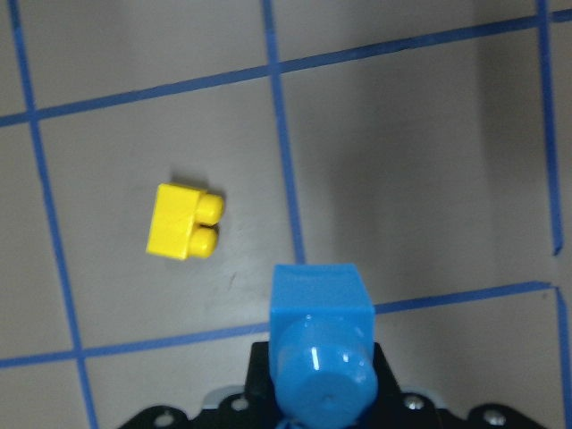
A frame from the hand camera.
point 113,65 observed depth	39 centimeters
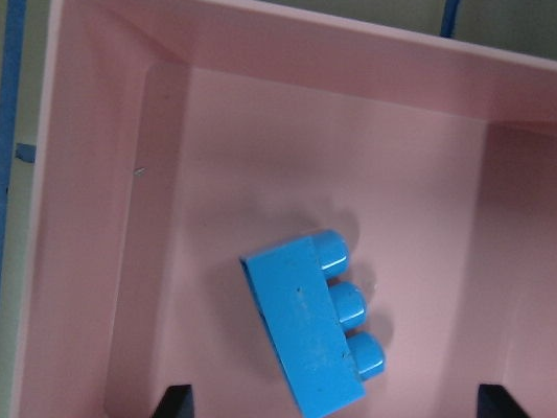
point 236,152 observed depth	29 centimeters
